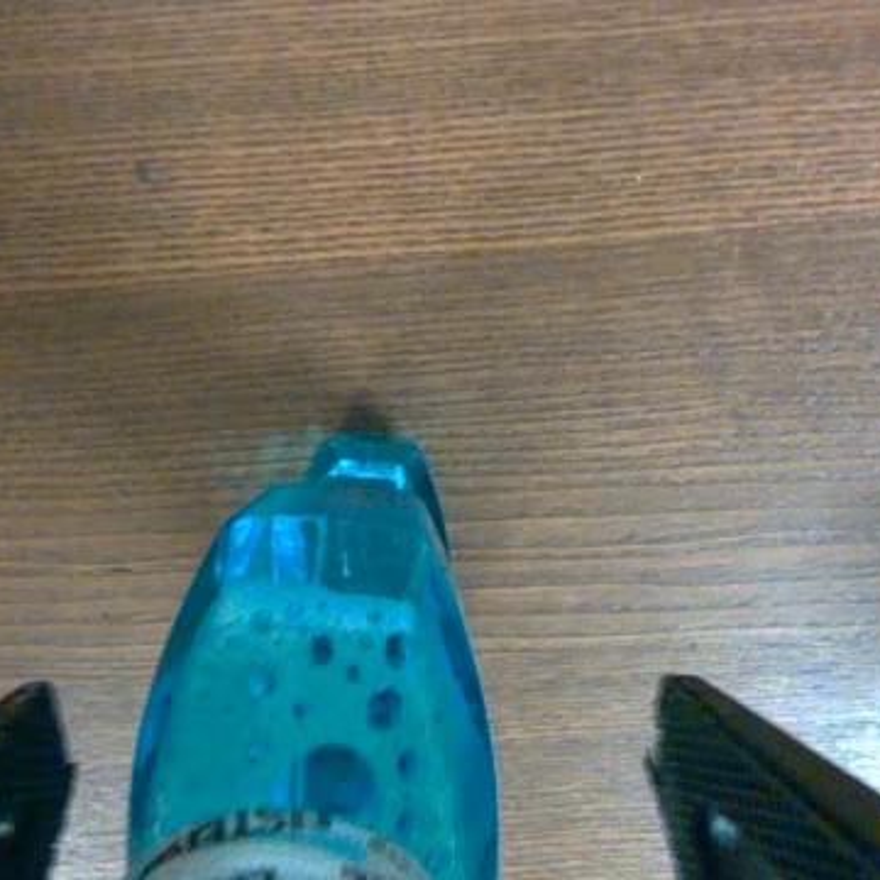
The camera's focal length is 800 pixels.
What's the straight-line gap from fingertip to the blue mouthwash bottle at (314, 773)?
About 0.029 m straight-line.
